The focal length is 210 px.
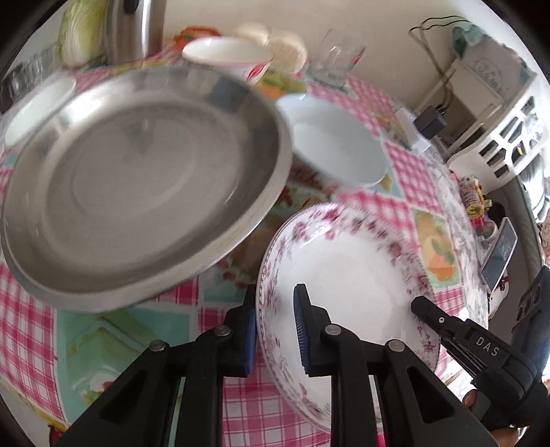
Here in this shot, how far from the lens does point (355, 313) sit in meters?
0.160

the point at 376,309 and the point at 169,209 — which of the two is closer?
the point at 169,209

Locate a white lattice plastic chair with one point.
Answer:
(509, 138)

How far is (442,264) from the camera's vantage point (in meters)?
0.231

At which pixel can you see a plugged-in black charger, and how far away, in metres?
(430, 122), 0.289 metres

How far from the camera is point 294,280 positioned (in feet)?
0.488

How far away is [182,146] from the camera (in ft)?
0.470

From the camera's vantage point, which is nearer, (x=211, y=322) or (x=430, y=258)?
(x=211, y=322)

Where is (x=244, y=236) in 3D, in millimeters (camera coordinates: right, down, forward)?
(-13, 0, 88)

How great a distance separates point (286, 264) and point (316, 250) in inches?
1.29

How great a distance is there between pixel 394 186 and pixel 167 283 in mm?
286

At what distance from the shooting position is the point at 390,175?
0.257 meters

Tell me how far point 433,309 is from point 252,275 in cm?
16.1

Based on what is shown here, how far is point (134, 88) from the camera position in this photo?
13.7 cm

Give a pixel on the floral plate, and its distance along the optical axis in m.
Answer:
(347, 275), 0.170 m

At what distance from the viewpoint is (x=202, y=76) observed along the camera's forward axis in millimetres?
154

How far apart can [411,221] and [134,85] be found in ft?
1.191

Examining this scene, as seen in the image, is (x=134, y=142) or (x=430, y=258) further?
(x=430, y=258)

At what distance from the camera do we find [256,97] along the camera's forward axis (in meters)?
0.147

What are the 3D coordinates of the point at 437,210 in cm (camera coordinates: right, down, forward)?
(27.5, -4.3, 27.5)
